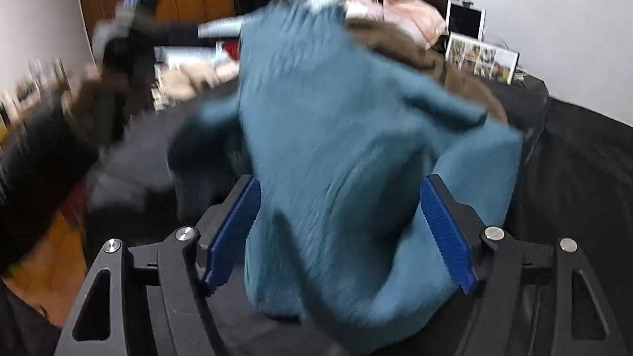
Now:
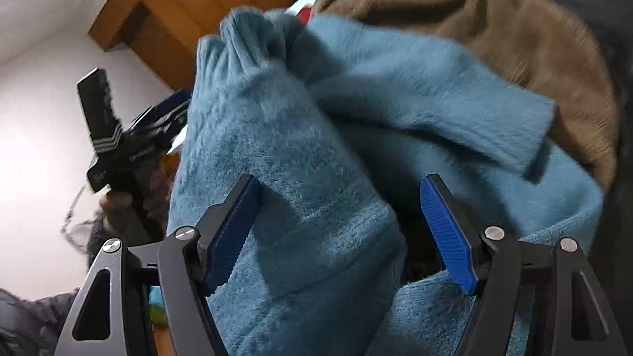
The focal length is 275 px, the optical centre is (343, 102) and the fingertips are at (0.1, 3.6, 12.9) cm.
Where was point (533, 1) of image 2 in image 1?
[475, 84]
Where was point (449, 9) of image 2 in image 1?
[423, 69]
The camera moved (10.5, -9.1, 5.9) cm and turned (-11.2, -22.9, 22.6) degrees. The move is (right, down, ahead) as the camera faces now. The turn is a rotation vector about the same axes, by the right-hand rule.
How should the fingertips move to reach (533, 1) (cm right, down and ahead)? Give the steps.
Same point in image 1: (475, 84)
Lens distortion: too large to triangulate
Depth ≈ 17.4 cm
Right of the camera ≈ 15.6 cm
Down from the camera ≈ -8.3 cm
Offset = (right, down, depth) - fingertips = (15.6, -8.3, 17.4) - (0.1, 3.6, 12.9) = (15.5, -11.9, 4.5) cm
Between the fingers? no
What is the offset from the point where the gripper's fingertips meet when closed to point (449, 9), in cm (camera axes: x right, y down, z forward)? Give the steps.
Same point in image 1: (423, 69)
Lens distortion: significant, but it mostly cancels in the depth
Corrected for the turn = (423, 69) rotated by (11.2, 22.9, -22.6) degrees = (534, -64)
Parallax in x = 534 - 449 = 85 px
Pixels from centre = 534 - 343 = 191 px
Depth = (focal length * move right - pixels from centre * move ahead) / parallax = (275 * 10.5 - 191 * 5.9) / 85 = (2887.5 - 1126.9) / 85 = 1760.6 / 85 = 20.7 cm
Right of the camera ≈ 8.9 cm
Down from the camera ≈ -7.7 cm
Offset = (right, down, depth) - fingertips = (8.9, -7.7, 20.7) - (0.1, 3.6, 12.9) = (8.8, -11.3, 7.8) cm
Between the fingers? no
